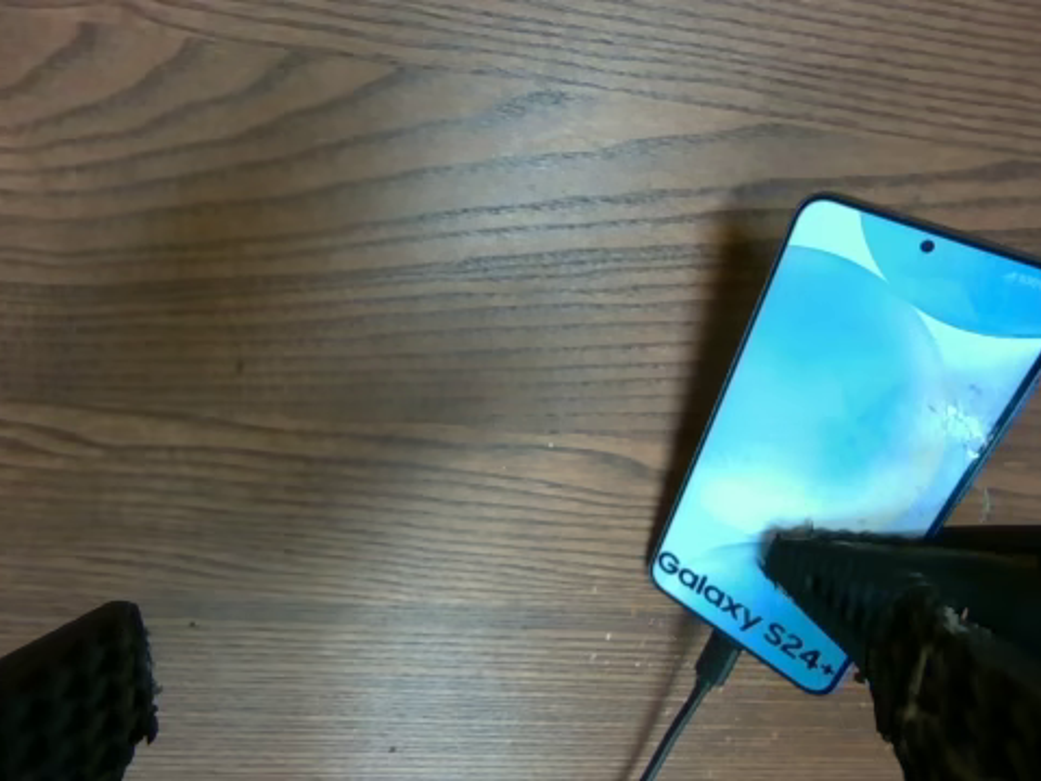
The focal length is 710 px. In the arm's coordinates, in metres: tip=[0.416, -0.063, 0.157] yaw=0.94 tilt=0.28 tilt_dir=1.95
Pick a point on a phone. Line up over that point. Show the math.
Phone: at (914, 317)
Spot straight below the gripper: (424, 386)
Gap right in the picture ≈ 0.132 m
Gap up in the picture ≈ 0.032 m
Picture right, in the arm's axes = (cos(yaw), sin(yaw)) = (cos(0.94), sin(0.94)) = (0.590, 0.808)
Picture up, in the arm's axes = (-sin(yaw), cos(yaw)) = (-0.808, 0.590)
Move = gap right × picture right + gap up × picture up = 0.132 × (0.590, 0.808) + 0.032 × (-0.808, 0.590) = (0.052, 0.126) m
Target = tip + move = (0.416, -0.063) + (0.052, 0.126) = (0.468, 0.063) m
Length of the move = √(0.052² + 0.126²) = 0.136 m
Lined up before the move (within 0.02 m)? 0.136 ≥ 0.02, so no
